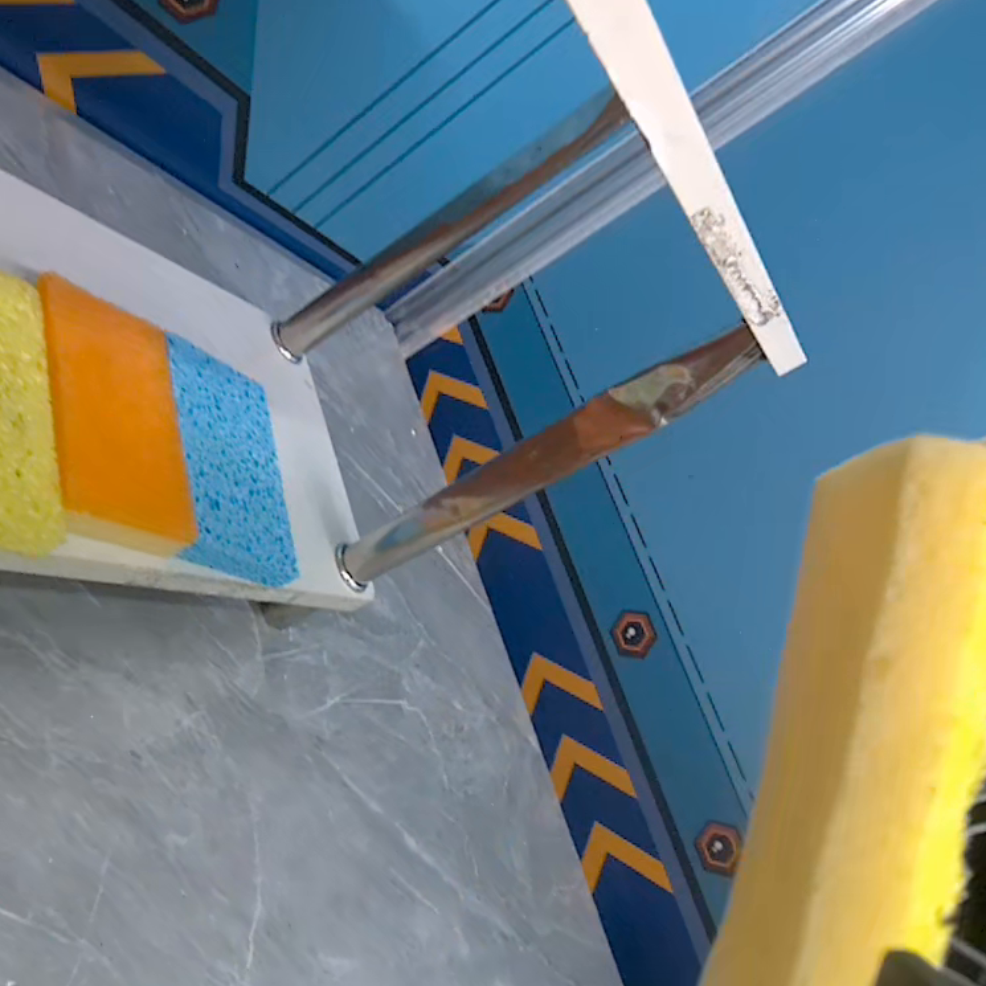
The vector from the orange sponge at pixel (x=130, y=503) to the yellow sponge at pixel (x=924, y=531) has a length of 32.0 centimeters.
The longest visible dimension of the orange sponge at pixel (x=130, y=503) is 11.8 centimeters.
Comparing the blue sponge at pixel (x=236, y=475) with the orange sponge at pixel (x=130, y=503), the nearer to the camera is the orange sponge.
